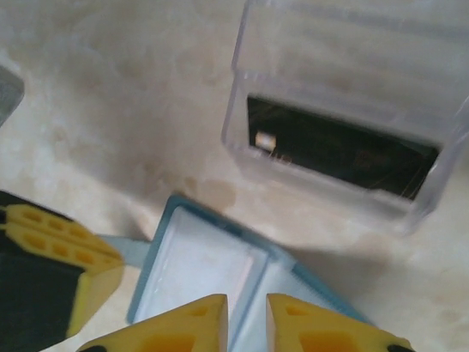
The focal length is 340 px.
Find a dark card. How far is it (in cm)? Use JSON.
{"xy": [366, 157], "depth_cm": 15.7}
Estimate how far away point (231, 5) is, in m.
0.219
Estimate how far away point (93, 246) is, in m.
0.175
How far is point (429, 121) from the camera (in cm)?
17.7
